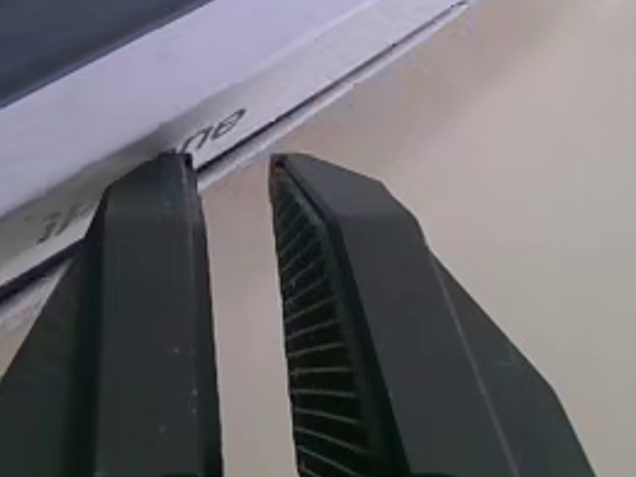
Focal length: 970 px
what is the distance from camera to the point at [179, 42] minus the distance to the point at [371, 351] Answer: 26 mm
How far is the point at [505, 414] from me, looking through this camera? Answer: 69 mm
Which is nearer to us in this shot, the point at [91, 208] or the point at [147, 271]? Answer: the point at [147, 271]
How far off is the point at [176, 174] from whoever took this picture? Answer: 89 mm
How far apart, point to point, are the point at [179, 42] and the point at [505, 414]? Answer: 48 mm
